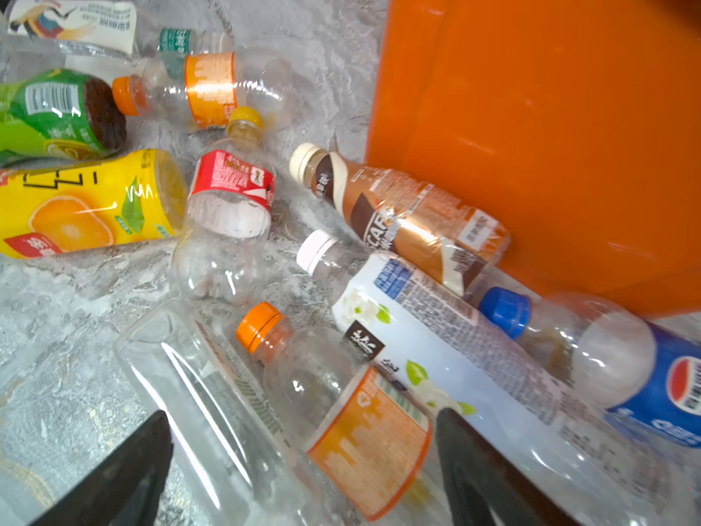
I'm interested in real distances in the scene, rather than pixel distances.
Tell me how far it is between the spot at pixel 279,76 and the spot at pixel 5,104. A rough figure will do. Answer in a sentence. Going straight from the spot at pixel 279,76 to the spot at pixel 5,104 covers 216 mm.
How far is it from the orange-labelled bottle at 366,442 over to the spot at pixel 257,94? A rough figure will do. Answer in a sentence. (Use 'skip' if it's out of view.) The segment joining the orange-labelled bottle at 366,442 and the spot at pixel 257,94 has a length of 243 mm.
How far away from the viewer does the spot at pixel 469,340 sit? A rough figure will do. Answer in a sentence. The spot at pixel 469,340 lies at roughly 164 mm from the camera.
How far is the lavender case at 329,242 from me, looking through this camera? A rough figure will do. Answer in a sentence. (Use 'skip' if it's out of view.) skip
